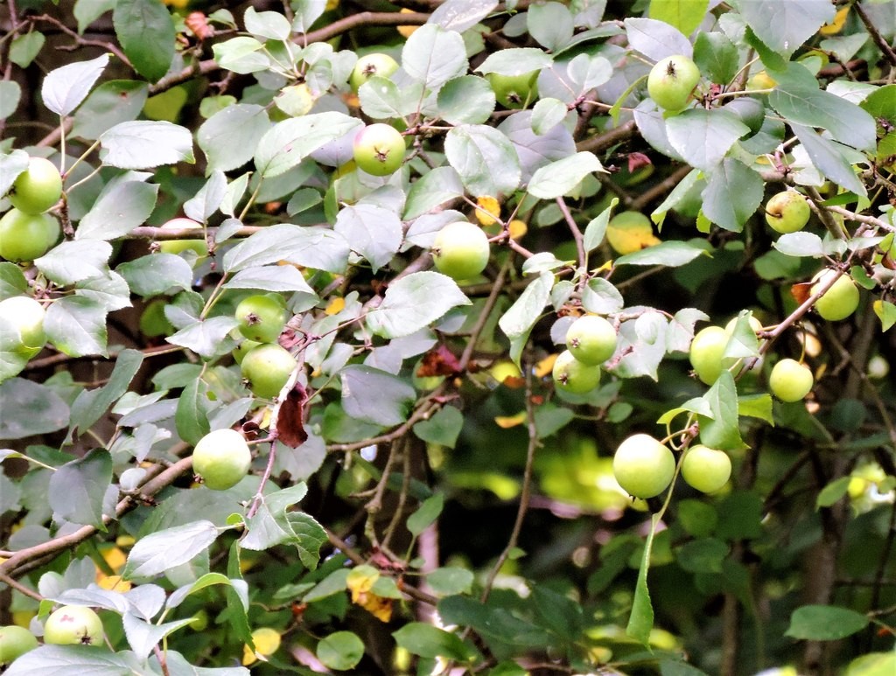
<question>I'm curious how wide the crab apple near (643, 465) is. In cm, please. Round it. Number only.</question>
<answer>3</answer>
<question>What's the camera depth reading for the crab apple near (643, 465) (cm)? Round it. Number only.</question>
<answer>78</answer>
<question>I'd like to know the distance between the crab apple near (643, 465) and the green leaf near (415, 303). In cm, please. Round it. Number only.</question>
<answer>15</answer>
